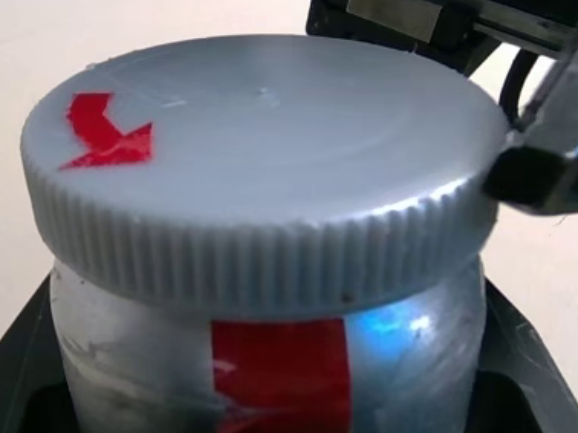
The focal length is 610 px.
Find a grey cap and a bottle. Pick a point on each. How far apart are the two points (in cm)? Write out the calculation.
Grey cap: at (262, 187), depth ≈ 6.3 cm
Bottle: at (268, 357), depth ≈ 6.6 cm
Gap in the image plane ≈ 1.9 cm
Depth gap = 6.6 − 6.3 = 0.3 cm
Distance = √(gap in the image plane² + depth gap²) = √(1.9² + 0.3²) = 1.9 cm
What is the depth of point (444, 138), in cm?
7.0
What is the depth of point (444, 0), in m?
0.126
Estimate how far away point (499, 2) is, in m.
0.118
